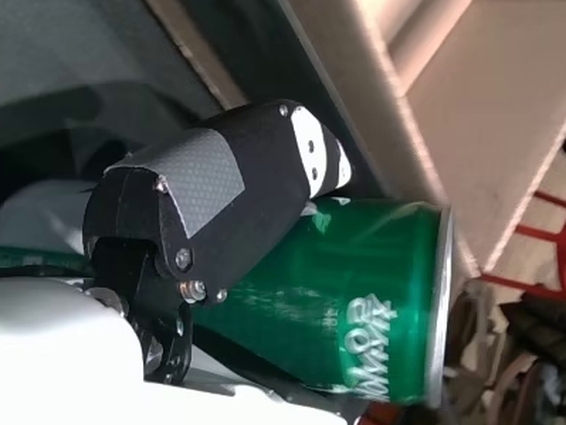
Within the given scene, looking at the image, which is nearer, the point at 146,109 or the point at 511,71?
the point at 146,109

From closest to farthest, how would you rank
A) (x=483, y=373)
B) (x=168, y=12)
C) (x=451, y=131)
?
1. (x=168, y=12)
2. (x=451, y=131)
3. (x=483, y=373)

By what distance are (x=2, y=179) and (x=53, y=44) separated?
0.155 ft

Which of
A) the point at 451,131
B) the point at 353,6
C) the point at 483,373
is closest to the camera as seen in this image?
the point at 353,6

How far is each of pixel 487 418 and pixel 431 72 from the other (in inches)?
85.22

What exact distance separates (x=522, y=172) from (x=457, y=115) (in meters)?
0.052

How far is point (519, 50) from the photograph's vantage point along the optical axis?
11.78 inches

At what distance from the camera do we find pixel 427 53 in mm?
326

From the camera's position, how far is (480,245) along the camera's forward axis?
24.3 cm

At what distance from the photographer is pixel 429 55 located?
327 millimetres

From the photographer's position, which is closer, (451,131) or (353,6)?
(353,6)

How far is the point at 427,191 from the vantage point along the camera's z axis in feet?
0.654

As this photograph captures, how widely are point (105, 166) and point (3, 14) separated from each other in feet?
0.204

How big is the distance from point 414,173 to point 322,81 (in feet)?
0.153

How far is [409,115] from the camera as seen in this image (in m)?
0.172

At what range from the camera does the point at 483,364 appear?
7.820 feet

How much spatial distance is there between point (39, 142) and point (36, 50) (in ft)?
0.100

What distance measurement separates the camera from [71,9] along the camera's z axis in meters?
0.182

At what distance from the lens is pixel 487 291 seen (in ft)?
7.910

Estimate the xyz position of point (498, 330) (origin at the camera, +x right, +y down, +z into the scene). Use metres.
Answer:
(0.942, 0.517, 2.444)

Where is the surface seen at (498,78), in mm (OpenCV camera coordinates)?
(115, -71, 295)

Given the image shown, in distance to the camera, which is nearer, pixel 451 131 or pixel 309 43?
pixel 309 43

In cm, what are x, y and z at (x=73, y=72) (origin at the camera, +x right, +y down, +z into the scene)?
(-7.2, -4.8, 18.9)
